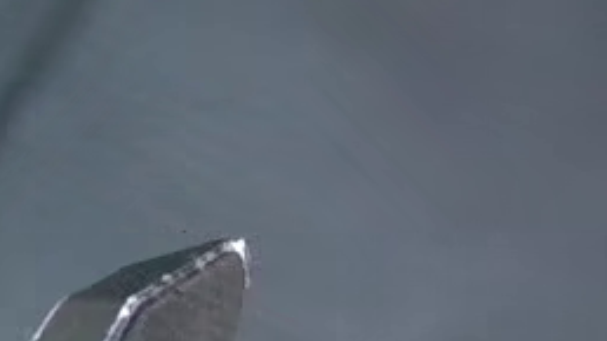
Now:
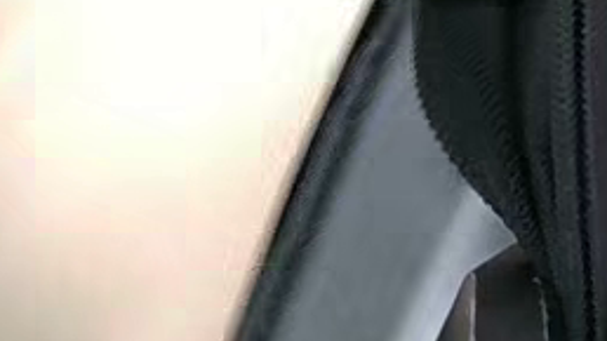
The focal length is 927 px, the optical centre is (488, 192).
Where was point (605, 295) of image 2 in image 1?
on the gripper
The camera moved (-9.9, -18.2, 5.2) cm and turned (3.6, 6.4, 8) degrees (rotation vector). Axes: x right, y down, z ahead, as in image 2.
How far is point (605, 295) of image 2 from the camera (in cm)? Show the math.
Match in image 1: it moves with the camera, so can't triangulate
Depth ≈ 7.3 cm
